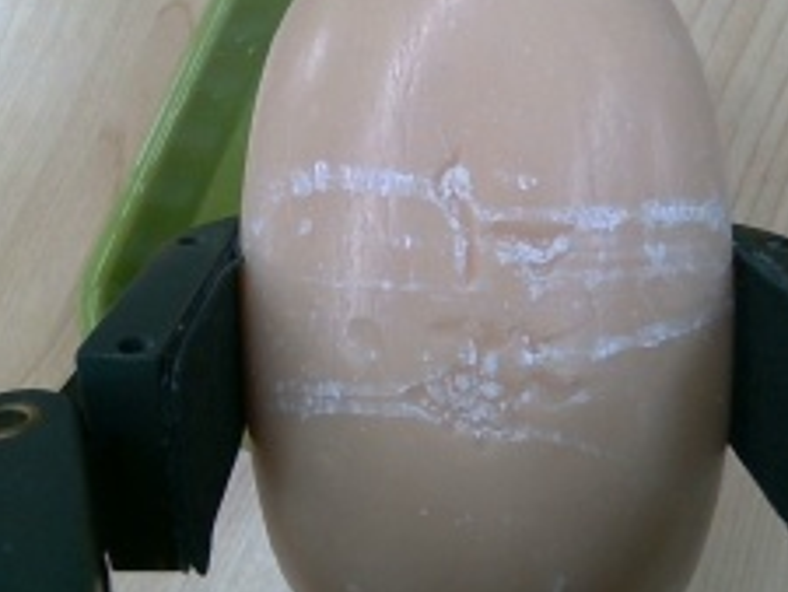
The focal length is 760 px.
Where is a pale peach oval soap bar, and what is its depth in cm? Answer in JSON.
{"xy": [488, 317], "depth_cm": 7.7}
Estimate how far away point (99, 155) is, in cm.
21.4
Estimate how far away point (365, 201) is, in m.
0.079
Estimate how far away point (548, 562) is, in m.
0.077
